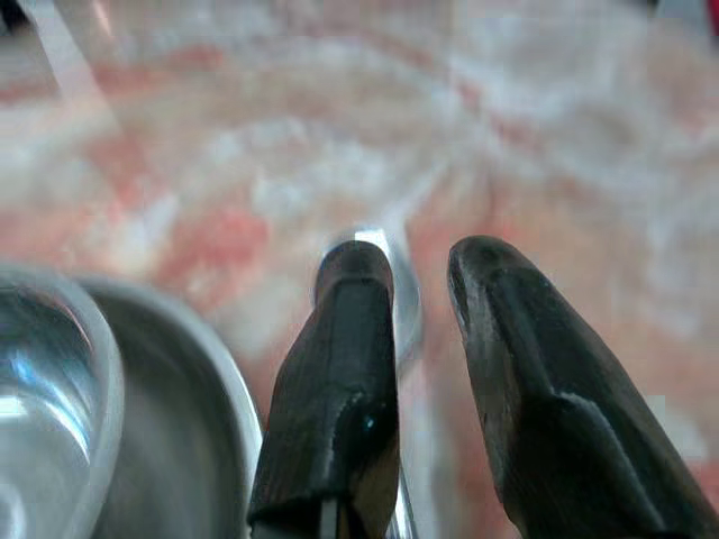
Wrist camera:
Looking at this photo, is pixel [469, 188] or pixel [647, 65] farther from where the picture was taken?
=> pixel [647, 65]
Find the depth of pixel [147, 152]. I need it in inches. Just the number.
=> 11.5
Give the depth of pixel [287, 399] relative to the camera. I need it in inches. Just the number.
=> 2.4
